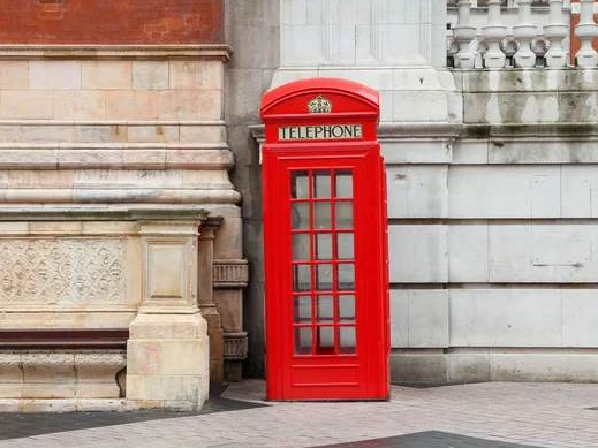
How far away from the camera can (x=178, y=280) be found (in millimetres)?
10757

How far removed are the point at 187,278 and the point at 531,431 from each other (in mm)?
3012

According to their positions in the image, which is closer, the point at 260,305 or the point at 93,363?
the point at 93,363

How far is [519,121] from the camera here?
1246cm

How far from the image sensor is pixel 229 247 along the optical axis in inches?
487

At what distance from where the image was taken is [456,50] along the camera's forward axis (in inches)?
507

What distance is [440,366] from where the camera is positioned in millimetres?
12453

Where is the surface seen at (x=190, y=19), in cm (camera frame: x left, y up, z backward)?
(99, 187, -1239)

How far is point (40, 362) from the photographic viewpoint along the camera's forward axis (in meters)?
10.7

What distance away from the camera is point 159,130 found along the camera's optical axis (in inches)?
488

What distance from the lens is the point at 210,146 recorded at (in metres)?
12.4

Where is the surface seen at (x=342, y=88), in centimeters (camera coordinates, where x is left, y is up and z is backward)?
(-35, 110, -1098)

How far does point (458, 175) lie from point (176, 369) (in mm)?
3470

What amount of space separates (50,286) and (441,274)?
12.0 ft

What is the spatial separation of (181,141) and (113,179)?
71 cm

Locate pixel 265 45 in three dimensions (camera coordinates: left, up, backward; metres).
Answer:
(0.31, 1.66, -12.62)

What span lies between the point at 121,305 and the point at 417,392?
2.75m

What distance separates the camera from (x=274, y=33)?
12.6m

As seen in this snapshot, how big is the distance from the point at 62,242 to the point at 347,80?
2.91 meters
